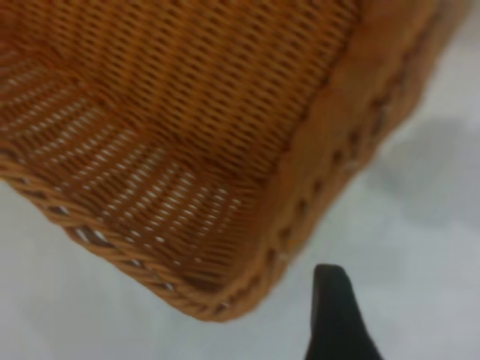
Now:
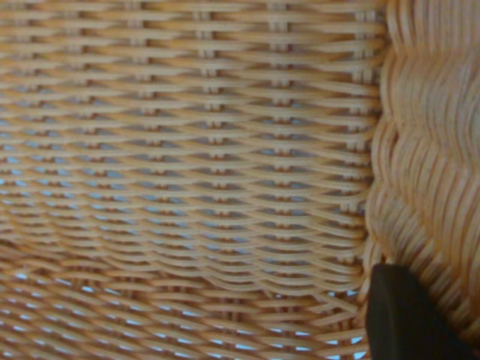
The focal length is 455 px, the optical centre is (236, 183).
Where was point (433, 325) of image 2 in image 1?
on the gripper
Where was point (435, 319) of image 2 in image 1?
on the gripper
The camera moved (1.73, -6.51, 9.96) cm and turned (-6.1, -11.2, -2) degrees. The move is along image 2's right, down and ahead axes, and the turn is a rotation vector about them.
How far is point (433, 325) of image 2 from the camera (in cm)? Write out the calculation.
Match in image 1: it moves with the camera, so can't triangulate
Estimated depth ≈ 9.4 cm
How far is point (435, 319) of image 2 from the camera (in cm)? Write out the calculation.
Match in image 1: it moves with the camera, so can't triangulate
Estimated depth ≈ 9.6 cm
